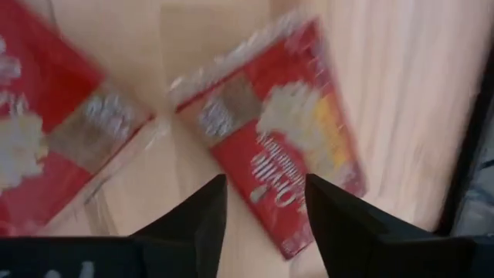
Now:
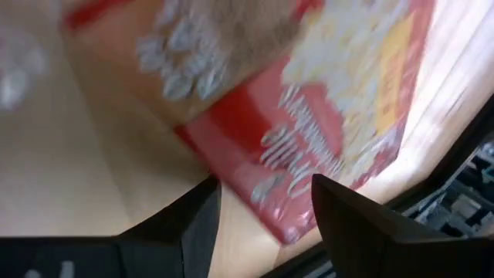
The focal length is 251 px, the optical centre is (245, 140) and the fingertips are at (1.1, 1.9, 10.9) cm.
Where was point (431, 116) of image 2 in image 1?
[398, 164]
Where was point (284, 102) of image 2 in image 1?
[260, 141]
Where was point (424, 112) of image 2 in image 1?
[387, 160]
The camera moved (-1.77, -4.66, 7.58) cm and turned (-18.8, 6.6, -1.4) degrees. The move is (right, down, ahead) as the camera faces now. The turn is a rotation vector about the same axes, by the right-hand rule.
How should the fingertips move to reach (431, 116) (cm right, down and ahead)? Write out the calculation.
In image 1: (398, 164)
Lens distortion: small
Corrected for the turn = (398, 164) rotated by (18.8, -6.6, 1.4) degrees = (364, 85)
Shift in x = 364 − 431 = -67 px
Pixels from centre = 364 − 245 = 119 px
Depth = (focal length × move right − pixels from centre × move ahead) / shift = (251 × (-1.77) − 119 × 7.58) / (-67) = (-444.27 − 902.02) / (-67) = -1346.29 / (-67) = 20.1 cm
Right of the camera ≈ 15.1 cm
Down from the camera ≈ -1.9 cm
From the fingertips = (right, down, depth) − fingertips = (15.1, -1.9, 20.1) − (1.1, 1.9, 10.9) = (14.0, -3.8, 9.2) cm
Between the fingers? no
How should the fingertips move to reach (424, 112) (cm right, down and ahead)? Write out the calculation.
In image 1: (387, 160)
Lens distortion: small
Corrected for the turn = (387, 160) rotated by (18.8, -6.6, 1.4) degrees = (354, 81)
Shift in x = 354 − 424 = -70 px
Pixels from centre = 354 − 245 = 109 px
Depth = (focal length × move right − pixels from centre × move ahead) / shift = (251 × (-1.77) − 109 × 7.58) / (-70) = (-444.27 − 826.22) / (-70) = -1270.49 / (-70) = 18.1 cm
Right of the camera ≈ 13.1 cm
Down from the camera ≈ -2.1 cm
From the fingertips = (right, down, depth) − fingertips = (13.1, -2.1, 18.1) − (1.1, 1.9, 10.9) = (12.0, -4.0, 7.2) cm
Between the fingers? no
